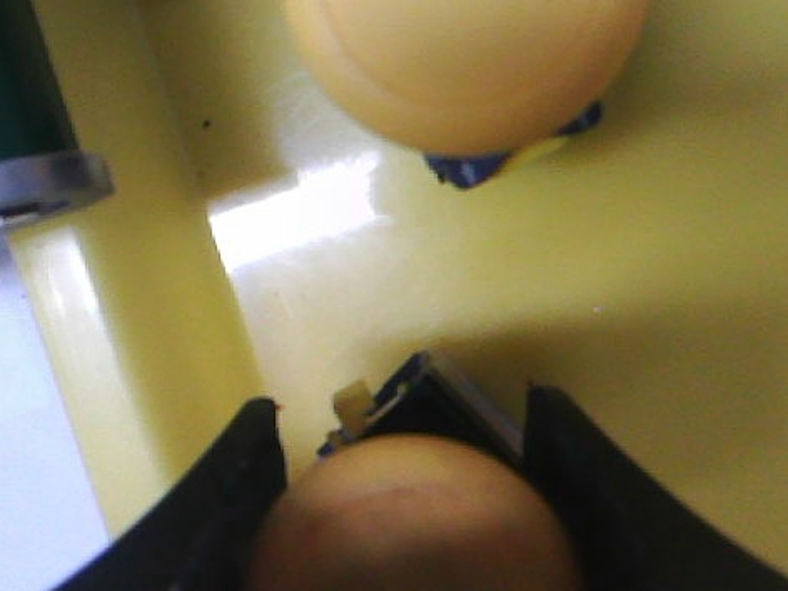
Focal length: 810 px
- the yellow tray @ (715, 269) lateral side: right
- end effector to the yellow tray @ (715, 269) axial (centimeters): 5
